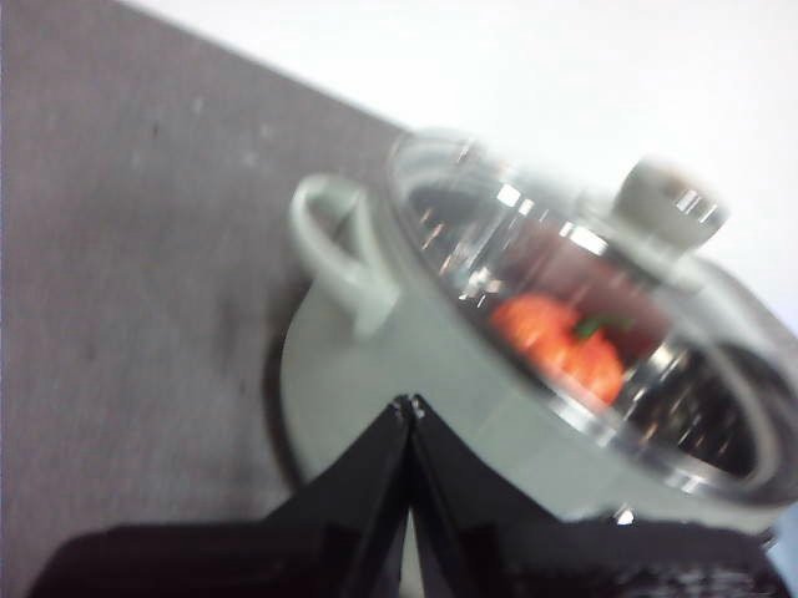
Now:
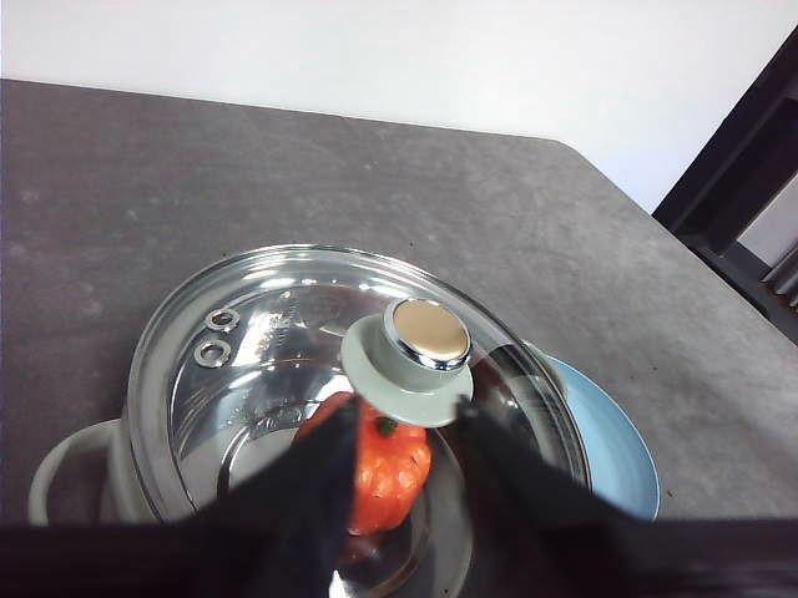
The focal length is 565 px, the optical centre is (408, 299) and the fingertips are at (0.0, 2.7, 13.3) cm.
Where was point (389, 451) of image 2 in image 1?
[575, 353]
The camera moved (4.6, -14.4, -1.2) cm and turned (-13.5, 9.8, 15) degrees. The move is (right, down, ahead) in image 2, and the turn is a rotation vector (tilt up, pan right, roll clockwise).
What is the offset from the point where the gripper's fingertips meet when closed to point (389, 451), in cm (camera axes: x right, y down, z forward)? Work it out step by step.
Match in image 1: (575, 353)
Lens distortion: small
Without the rotation = (575, 353) rotated by (13.5, -9.8, -15) degrees = (467, 189)
Disparity in y = 189 - 451 = -262 px
Pixels from centre = 189 - 299 = -110 px
Depth = (focal length · move down - pixels from centre · move ahead) / disparity = (565 · (-14.4) - (-110) · (-1.2)) / (-262) = (-8136 - 132) / (-262) = -8268 / (-262) = 31.6 cm
Right of the camera = (x - centre x) · depth / focal length = (389 - 408) · 31.6 / 565 = -1.1 cm
Down from the camera = (y - centre y) · depth / focal length = (451 - 299) · 31.6 / 565 = 8.5 cm
Offset = (right, down, depth) - fingertips = (-1.1, 8.5, 31.6) - (0.0, 2.7, 13.3) = (-1.1, 5.8, 18.3) cm
If I closed now, would that point be between the fingertips? no
